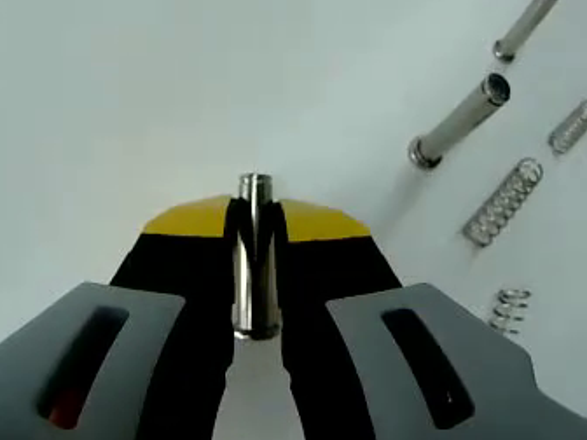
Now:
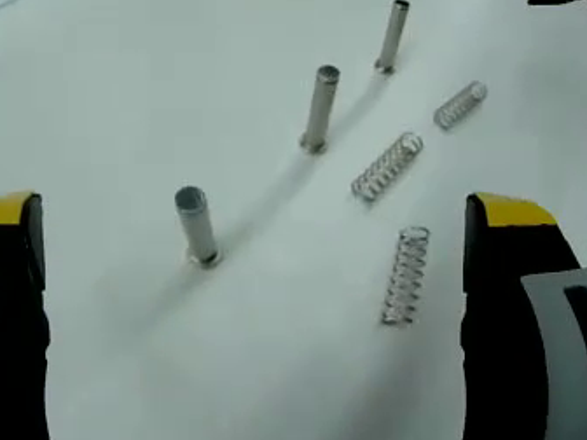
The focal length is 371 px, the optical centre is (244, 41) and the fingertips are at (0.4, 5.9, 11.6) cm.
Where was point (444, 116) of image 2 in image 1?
[559, 140]
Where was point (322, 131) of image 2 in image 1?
[447, 146]
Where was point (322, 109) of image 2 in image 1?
[465, 124]
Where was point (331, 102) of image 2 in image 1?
[480, 119]
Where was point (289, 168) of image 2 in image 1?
[396, 184]
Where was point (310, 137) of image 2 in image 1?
[427, 146]
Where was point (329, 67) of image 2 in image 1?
[497, 78]
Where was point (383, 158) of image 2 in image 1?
[501, 190]
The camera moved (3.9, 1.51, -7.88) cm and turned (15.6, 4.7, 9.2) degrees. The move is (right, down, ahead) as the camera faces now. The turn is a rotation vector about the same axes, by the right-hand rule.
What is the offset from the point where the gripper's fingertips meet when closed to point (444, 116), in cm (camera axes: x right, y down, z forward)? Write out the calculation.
Same point in image 1: (559, 140)
Lens distortion: too large to triangulate
Depth ~ 21.9 cm
Right of the camera ~ 13.4 cm
Down from the camera ~ 5.0 cm
From the fingertips = (right, down, depth) - fingertips = (13.4, 5.0, 21.9) - (0.4, 5.9, 11.6) = (13.0, -0.9, 10.3) cm
Would closing now pinch that exact spot? no
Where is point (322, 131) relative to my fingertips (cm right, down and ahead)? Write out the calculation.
Same point in image 1: (447, 146)
Lens distortion: too large to triangulate
Depth ~ 20.4 cm
Right of the camera ~ 4.4 cm
Down from the camera ~ 5.1 cm
From the fingertips = (right, down, depth) - fingertips = (4.4, 5.1, 20.4) - (0.4, 5.9, 11.6) = (4.0, -0.8, 8.8) cm
Would closing now pinch that exact spot? no
